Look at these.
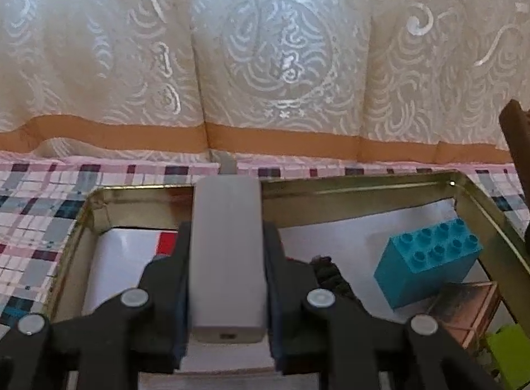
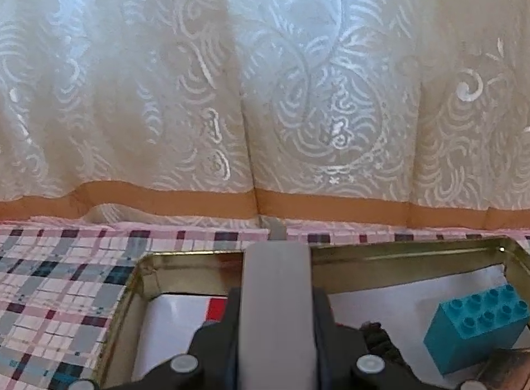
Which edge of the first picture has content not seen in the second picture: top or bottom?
Bottom.

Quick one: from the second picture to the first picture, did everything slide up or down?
Up.

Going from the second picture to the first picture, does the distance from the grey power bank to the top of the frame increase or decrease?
Decrease.

